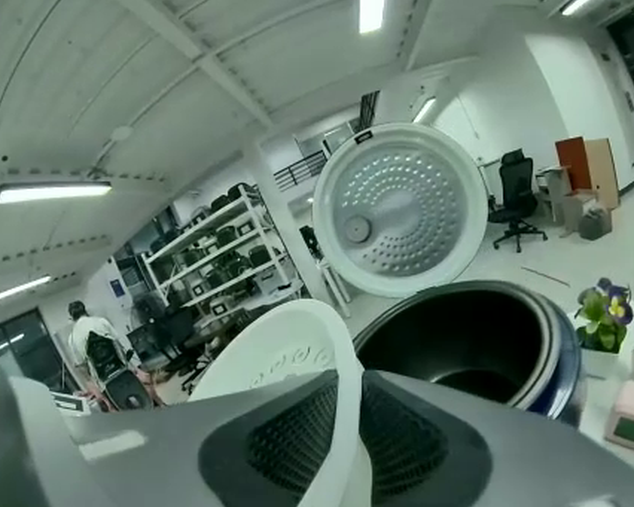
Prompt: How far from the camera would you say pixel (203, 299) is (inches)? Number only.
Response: 124.3

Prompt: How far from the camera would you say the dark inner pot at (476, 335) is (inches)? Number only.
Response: 9.9

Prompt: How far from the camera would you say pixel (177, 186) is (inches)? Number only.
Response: 128.4

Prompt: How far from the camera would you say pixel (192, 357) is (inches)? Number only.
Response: 109.8

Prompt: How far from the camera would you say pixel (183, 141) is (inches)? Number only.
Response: 102.4

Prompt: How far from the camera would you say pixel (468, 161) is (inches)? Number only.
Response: 10.3

